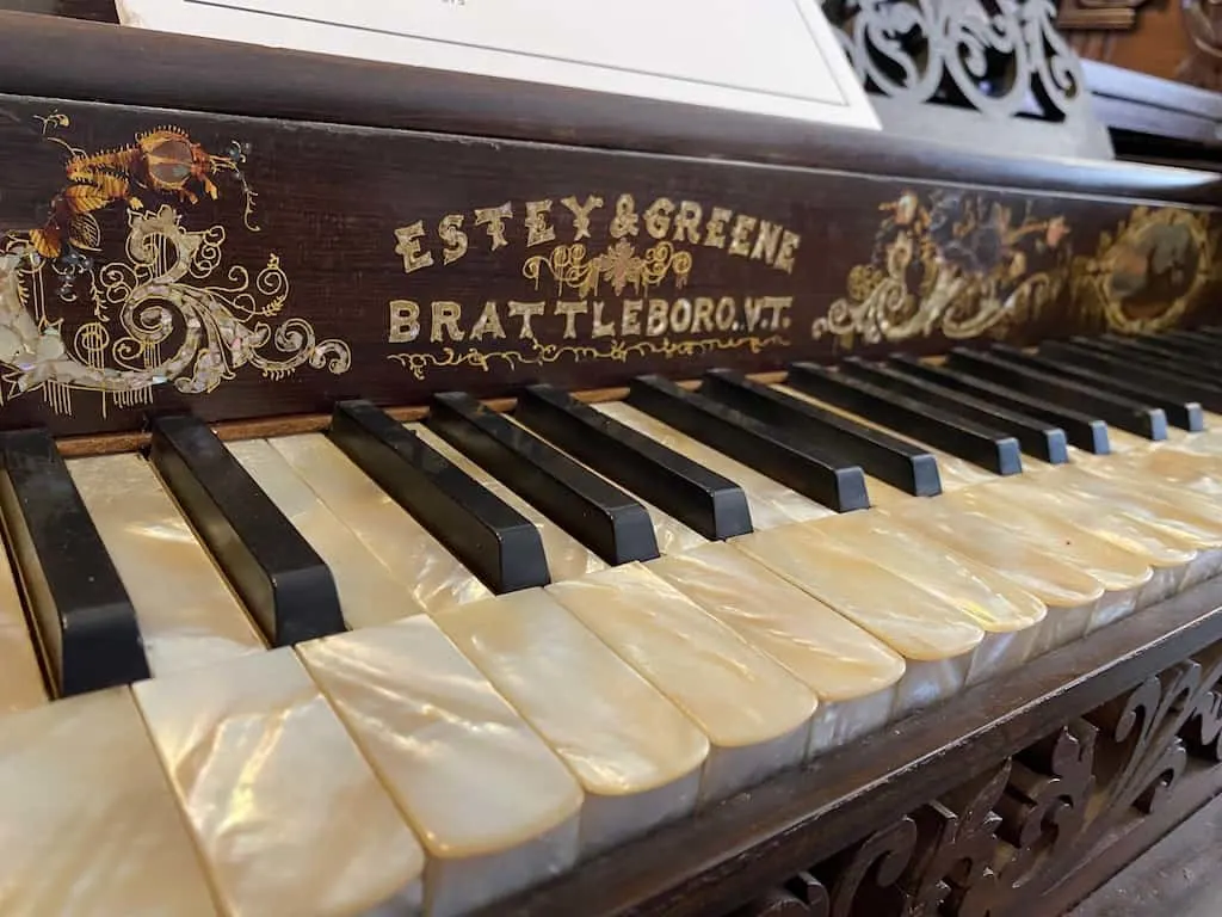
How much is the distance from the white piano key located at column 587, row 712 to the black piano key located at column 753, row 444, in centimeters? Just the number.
11.7
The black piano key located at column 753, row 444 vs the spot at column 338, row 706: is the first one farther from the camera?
yes
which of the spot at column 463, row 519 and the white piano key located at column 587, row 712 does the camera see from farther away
spot at column 463, row 519
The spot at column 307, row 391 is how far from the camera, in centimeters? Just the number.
31.5
